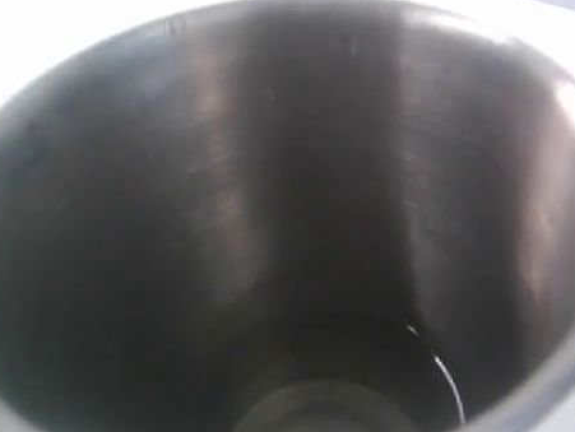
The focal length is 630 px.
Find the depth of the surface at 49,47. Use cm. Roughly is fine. 34 centimetres
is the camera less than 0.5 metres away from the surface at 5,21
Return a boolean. True
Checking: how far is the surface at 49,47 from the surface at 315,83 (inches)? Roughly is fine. 11 inches
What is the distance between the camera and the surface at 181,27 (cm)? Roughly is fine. 11 centimetres
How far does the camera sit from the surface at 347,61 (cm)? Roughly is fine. 11 centimetres
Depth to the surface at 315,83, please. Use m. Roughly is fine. 0.12 metres
